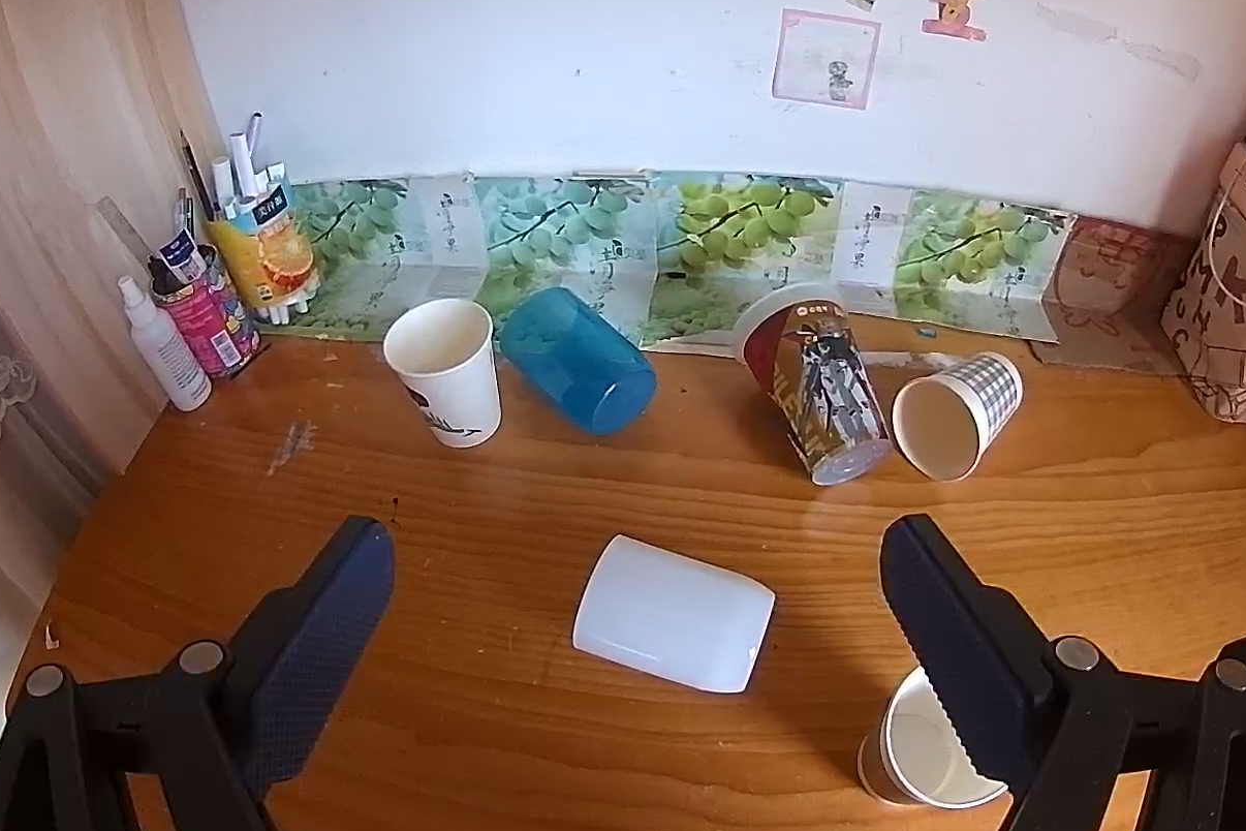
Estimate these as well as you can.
**Question:** The blue cup @ 568,351, length end to end?
**Answer:** 11.3 centimetres

**Question:** What's the biggest dimension of the white paper cup @ 436,347?
**Answer:** 10.0 centimetres

**Question:** Jaw opening for the blue cup @ 568,351?
**Answer:** 6.5 centimetres

**Question:** If you measured straight from the blue cup @ 568,351 to the white paper cup @ 436,347 with a ruler, what would you get?
**Answer:** 8.8 centimetres

